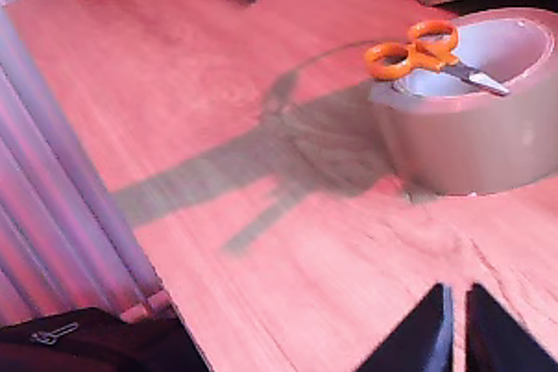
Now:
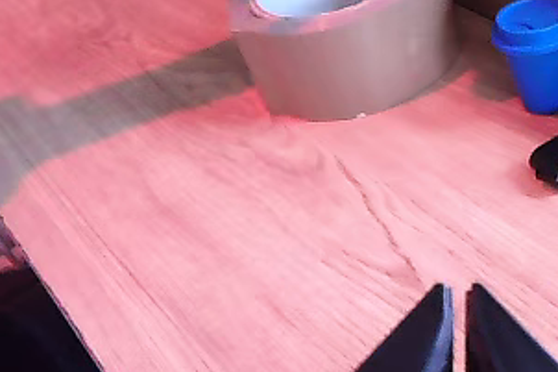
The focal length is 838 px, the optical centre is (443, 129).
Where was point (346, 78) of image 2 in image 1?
[485, 164]
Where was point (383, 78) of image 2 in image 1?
[520, 166]
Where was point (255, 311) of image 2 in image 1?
out of view
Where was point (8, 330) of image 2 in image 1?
out of view
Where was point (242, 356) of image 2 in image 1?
out of view
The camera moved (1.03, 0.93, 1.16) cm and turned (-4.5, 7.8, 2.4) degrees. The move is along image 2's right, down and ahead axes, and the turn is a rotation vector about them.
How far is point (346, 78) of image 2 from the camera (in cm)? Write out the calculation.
In image 1: (485, 164)
Lens distortion: small
Corrected for the turn = (485, 164) rotated by (4.5, -7.8, -2.4) degrees = (371, 99)
Parallax in x = 371 - 346 = 25 px
Pixels from centre = 371 - 443 = -72 px
Depth = (focal length · move right - pixels from centre · move ahead) / parallax = (838 · 1.03 - (-72) · 1.16) / 25 = (863.14 - (-83.52)) / 25 = 946.66 / 25 = 37.9 cm
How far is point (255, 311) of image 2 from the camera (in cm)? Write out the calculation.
In image 1: out of view, so can't triangulate
Depth by eye ≈ 30.8 cm
